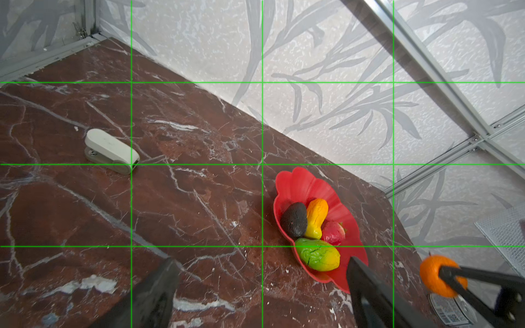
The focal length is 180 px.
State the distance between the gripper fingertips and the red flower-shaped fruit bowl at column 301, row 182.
0.385 m

